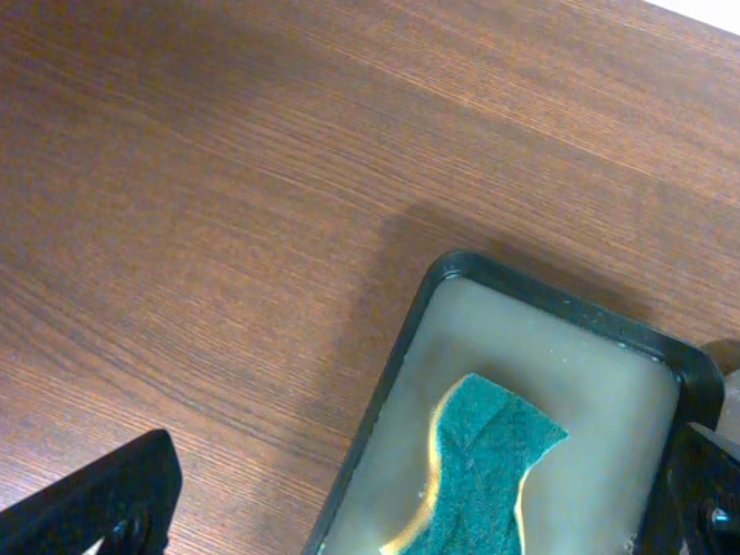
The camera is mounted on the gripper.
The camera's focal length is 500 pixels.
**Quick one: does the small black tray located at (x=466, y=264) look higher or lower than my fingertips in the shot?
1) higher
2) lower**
1)

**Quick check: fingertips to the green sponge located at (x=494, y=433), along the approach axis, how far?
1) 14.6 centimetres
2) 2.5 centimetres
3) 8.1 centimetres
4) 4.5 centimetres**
1)

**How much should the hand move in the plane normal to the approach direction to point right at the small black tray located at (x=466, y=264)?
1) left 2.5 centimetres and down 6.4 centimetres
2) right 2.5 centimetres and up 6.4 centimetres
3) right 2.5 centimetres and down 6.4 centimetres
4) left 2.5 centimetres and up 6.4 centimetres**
3)

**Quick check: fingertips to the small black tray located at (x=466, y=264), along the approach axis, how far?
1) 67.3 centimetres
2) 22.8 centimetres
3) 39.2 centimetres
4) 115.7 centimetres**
2)

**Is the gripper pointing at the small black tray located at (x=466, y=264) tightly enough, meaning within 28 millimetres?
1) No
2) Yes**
1)

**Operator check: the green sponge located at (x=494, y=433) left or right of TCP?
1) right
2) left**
1)

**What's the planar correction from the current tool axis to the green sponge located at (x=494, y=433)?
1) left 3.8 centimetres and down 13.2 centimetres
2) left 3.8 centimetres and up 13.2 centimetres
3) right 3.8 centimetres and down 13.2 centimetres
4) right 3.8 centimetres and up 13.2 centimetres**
3)

